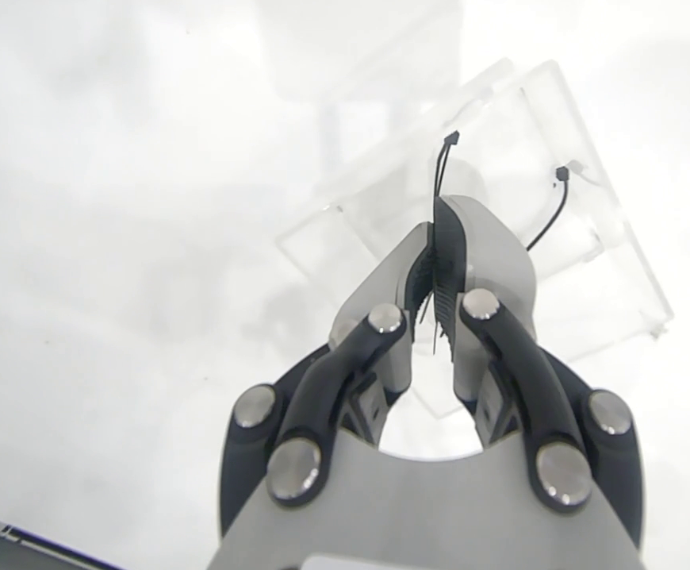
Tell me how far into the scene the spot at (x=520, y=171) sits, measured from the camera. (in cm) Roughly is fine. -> 12 cm
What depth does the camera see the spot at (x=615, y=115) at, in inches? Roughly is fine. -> 4 in
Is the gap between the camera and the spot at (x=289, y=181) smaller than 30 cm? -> yep
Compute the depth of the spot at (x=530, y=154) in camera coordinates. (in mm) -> 115 mm
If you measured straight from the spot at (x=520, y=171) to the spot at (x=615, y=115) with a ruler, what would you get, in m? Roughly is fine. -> 0.04 m
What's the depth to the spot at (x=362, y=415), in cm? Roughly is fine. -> 8 cm
